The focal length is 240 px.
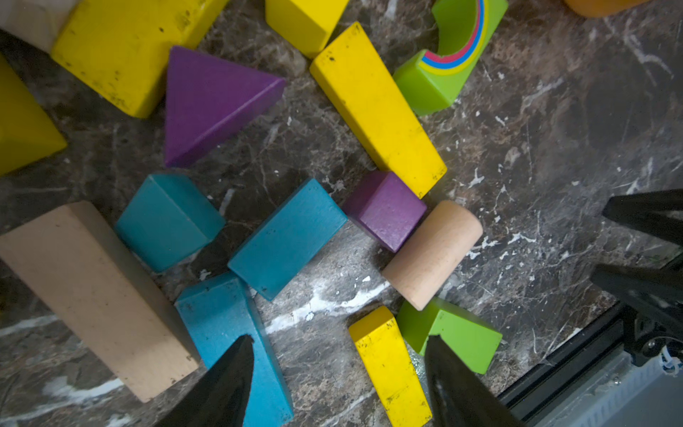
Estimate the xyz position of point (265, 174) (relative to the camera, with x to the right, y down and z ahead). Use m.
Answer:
(-0.039, -0.019, 0.129)

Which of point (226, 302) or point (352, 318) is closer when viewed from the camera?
point (226, 302)

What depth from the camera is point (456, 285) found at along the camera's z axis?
0.180 metres

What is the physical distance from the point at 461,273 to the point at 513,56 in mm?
146

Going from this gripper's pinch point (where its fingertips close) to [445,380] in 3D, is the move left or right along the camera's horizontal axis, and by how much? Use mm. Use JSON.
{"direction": "right", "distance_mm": 35}

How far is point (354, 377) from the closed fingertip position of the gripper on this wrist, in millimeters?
92

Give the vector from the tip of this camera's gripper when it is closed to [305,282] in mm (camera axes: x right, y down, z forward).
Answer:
(-20, -11, 50)

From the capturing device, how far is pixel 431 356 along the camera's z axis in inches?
3.50

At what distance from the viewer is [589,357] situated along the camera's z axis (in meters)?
0.246

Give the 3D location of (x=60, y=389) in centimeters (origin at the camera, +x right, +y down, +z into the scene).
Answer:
(-13.6, 8.1, 11.6)

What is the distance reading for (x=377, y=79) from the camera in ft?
0.403

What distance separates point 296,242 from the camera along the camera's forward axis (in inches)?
4.89

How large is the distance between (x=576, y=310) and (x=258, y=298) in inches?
11.56

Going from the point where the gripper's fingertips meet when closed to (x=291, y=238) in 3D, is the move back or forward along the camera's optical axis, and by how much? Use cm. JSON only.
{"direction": "forward", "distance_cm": 2.8}

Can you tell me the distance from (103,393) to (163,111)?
0.137 metres

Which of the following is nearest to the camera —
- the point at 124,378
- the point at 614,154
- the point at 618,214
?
the point at 124,378

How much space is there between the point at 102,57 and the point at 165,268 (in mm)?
82

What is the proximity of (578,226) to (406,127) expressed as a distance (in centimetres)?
20.0

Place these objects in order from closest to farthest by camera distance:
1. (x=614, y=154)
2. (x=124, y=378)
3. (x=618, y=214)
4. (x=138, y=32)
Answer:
1. (x=138, y=32)
2. (x=124, y=378)
3. (x=618, y=214)
4. (x=614, y=154)

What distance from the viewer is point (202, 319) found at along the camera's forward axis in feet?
0.380

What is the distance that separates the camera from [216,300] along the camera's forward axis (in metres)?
0.116

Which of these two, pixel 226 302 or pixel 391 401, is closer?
pixel 226 302

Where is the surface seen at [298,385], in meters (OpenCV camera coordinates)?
(-0.026, 0.105, 0.155)

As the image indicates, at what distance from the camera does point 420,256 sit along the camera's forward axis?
5.38 inches

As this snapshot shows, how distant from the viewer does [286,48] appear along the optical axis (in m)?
0.122

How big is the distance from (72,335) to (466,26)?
0.243 m

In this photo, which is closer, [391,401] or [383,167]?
[383,167]
